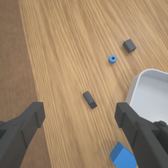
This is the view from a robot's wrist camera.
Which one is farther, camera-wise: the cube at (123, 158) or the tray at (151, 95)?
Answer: the tray
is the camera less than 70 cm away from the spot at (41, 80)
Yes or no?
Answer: yes
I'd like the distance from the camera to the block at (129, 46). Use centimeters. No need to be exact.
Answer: 35 cm
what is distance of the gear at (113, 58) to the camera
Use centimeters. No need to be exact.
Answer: 36 cm
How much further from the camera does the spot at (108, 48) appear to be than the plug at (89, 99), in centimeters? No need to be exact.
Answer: 5 cm
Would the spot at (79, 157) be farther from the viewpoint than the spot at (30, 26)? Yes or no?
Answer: no
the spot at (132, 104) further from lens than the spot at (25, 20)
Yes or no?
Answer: no
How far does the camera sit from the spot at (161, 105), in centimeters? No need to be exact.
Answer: 32 cm
